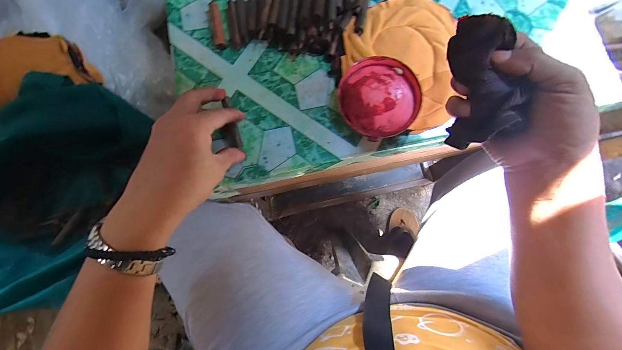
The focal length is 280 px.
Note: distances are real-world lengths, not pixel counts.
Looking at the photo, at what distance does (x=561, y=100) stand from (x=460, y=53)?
7.6 centimetres

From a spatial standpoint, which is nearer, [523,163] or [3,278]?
[523,163]

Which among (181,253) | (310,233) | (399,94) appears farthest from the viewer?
(310,233)

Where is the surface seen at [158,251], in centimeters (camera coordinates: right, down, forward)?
(-12.4, 6.2, 23.1)

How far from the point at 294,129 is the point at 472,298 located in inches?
12.28

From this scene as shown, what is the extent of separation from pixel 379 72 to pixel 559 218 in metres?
0.226

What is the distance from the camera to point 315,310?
14.71 inches

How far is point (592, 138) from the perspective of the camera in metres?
0.208

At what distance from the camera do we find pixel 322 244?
88.9 cm

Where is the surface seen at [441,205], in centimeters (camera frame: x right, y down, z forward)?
(21.6, 5.1, 47.2)

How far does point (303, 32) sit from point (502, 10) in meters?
0.271

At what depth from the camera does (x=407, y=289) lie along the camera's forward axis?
410 millimetres

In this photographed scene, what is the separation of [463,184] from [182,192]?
1.378 ft

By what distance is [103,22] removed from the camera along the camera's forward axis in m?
0.507

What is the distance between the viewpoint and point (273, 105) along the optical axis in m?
0.345

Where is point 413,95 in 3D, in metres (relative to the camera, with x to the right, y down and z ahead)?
(0.120, -0.094, 0.334)

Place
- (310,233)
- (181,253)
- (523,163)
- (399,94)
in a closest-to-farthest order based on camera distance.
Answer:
1. (523,163)
2. (399,94)
3. (181,253)
4. (310,233)

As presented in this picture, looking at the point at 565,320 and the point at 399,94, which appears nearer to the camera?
the point at 565,320

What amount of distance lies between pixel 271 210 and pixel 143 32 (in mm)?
516

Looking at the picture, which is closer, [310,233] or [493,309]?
[493,309]

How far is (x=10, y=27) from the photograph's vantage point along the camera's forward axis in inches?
18.42

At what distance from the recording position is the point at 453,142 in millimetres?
248

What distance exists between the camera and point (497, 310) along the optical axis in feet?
1.165
